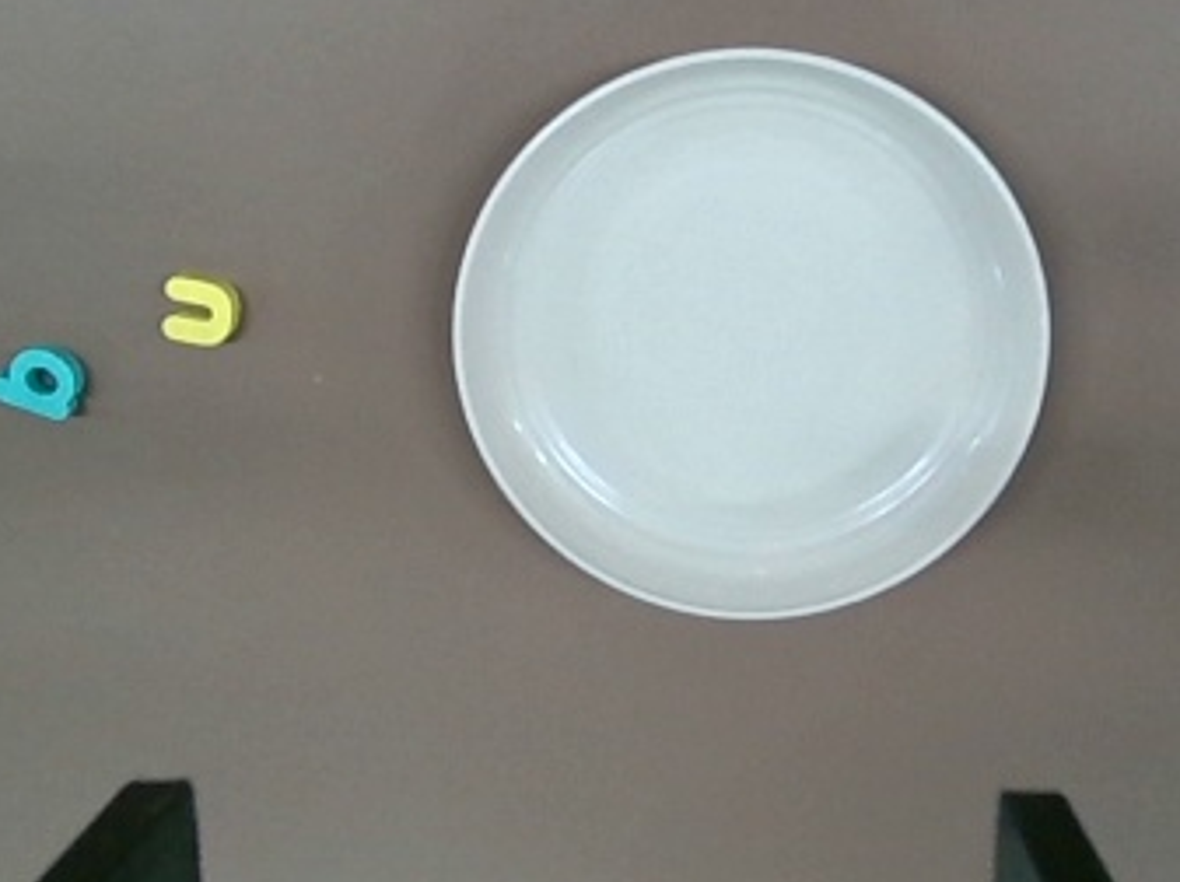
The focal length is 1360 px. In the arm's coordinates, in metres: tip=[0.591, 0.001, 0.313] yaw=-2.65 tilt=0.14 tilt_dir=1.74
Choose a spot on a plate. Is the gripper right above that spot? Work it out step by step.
Plate: pixel (754, 295)
Where the gripper would land: (699, 273)
Gap right in the picture ≈ 0.019 m
Gap up in the picture ≈ -0.008 m
Picture right, in the arm's axes = (cos(yaw), sin(yaw)) = (cos(-2.65), sin(-2.65)) = (-0.882, -0.472)
Picture up, in the arm's axes = (-sin(yaw), cos(yaw)) = (0.472, -0.882)
Move = gap right × picture right + gap up × picture up = 0.019 × (-0.882, -0.472) + (-0.008) × (0.472, -0.882) = (-0.021, -0.002) m
Goal = tip + move = (0.591, 0.001) + (-0.021, -0.002) = (0.570, -0.001) m
Distance to move = √((-0.021)² + (-0.002)²) = 0.021 m
Lined up (within 0.02 m)? 0.021 ≥ 0.02, so no
